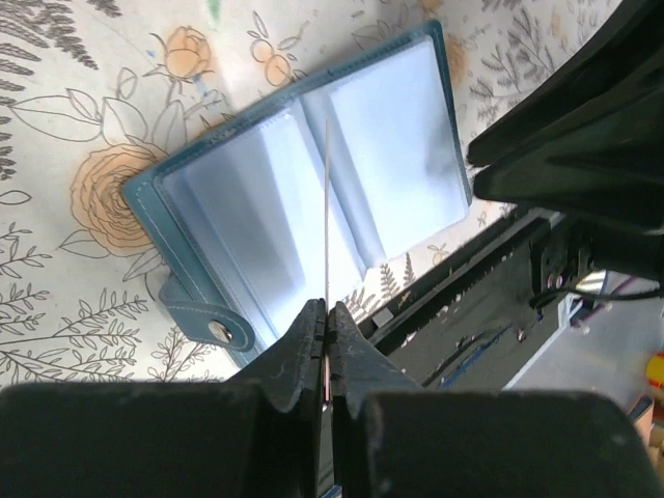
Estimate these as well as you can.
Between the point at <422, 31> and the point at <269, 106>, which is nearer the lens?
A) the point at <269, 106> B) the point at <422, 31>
A)
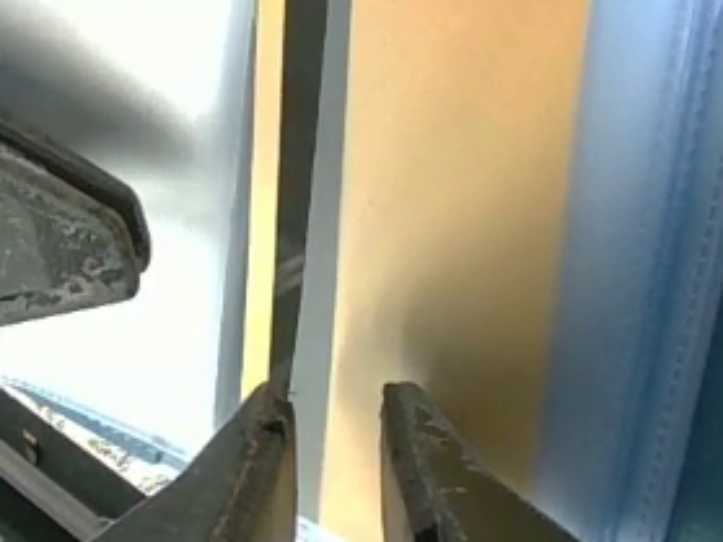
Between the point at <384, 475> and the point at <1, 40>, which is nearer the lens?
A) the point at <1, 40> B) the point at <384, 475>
B)
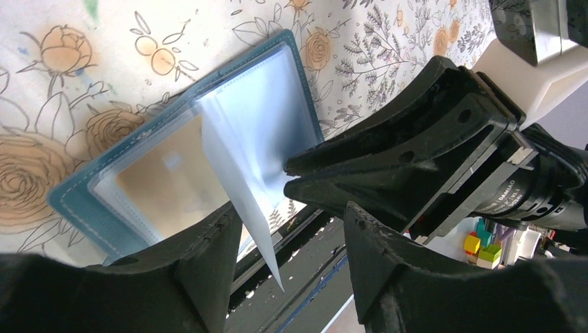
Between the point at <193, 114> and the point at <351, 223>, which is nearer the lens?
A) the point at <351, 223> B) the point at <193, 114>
A)
